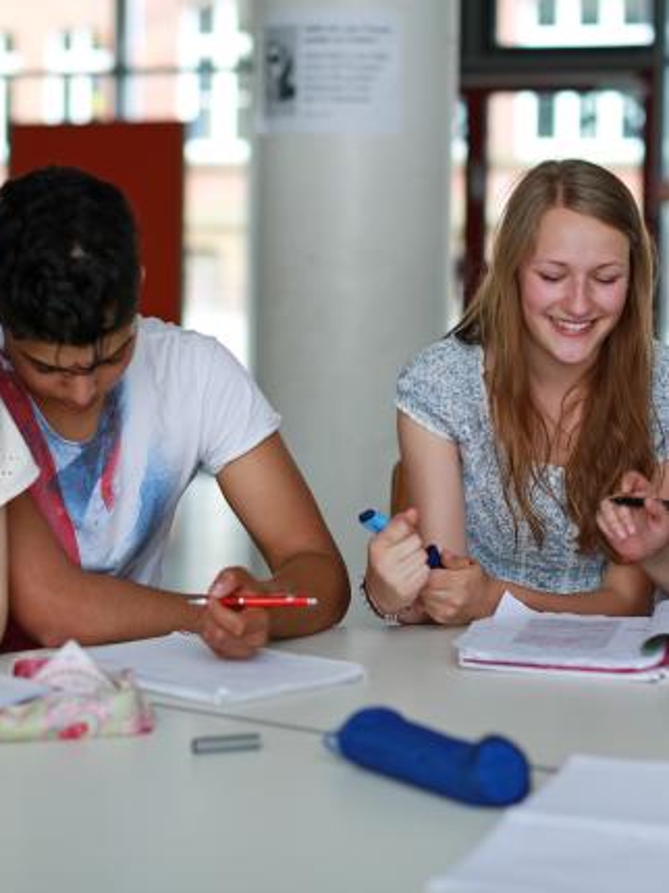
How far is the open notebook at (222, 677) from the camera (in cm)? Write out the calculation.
Endpoints: (88, 647), (328, 686)
Physical span ~ 28.0 cm
Apparent span = sqrt((328 - 88)**2 + (686 - 647)**2) = 243 px
Focal length ~ 1840 px
Distance from the camera = focal length * physical span / apparent span = 1840 * 28.0 / 243 = 212.0 cm
